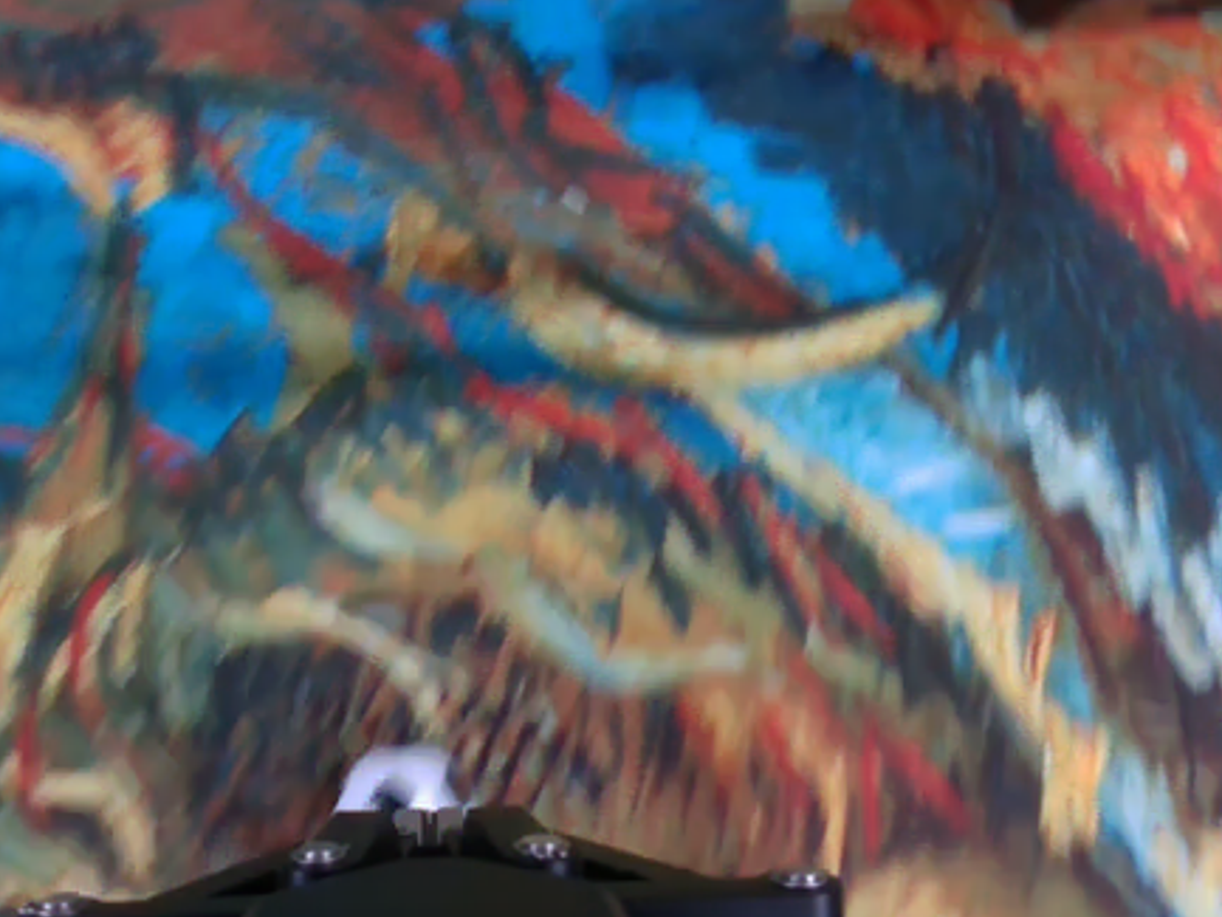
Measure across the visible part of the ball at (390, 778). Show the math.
Physical span ≈ 2.5 cm
Edges: (344, 780), (446, 776)
Span in pixels = √((446 - 344)² + (780 - 776)²) = 102 px
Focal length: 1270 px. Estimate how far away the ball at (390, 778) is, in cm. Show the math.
Depth = focal length · physical span / span in pixels = 1270 · 2.5 / 102 = 31.1 cm
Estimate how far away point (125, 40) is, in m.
0.325
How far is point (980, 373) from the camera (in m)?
0.324
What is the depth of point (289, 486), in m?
0.332
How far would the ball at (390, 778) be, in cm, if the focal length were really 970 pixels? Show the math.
Depth = focal length · physical span / span in pixels = 970 · 2.5 / 102 = 23.8 cm
